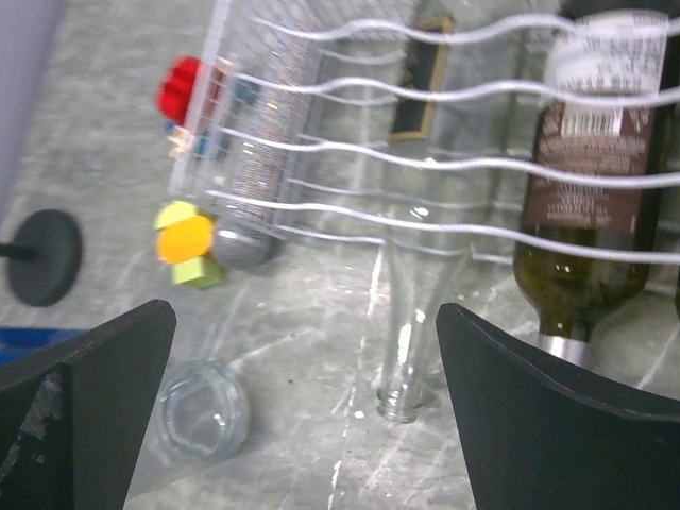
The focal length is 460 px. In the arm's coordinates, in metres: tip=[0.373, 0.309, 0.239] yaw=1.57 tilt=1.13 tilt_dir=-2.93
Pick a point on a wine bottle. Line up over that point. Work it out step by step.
Wine bottle: at (594, 140)
Going straight down, the gripper lands at: (433, 336)
Error right in the picture: about 0.110 m
Error up in the picture: about 0.104 m
Picture right, in the arm's axes = (cos(yaw), sin(yaw)) = (cos(1.57), sin(1.57)) = (0.001, 1.000)
Picture up, in the arm's axes = (-sin(yaw), cos(yaw)) = (-1.000, 0.001)
Move = error right * picture right + error up * picture up = 0.110 * (0.001, 1.000) + 0.104 * (-1.000, 0.001) = (-0.104, 0.110) m
Goal = tip + move = (0.373, 0.309) + (-0.104, 0.110) = (0.269, 0.419) m
Distance to move = sqrt((-0.104)^2 + 0.110^2) = 0.151 m
Lined up before moving (within 0.02 m)? 0.151 >= 0.02, so no
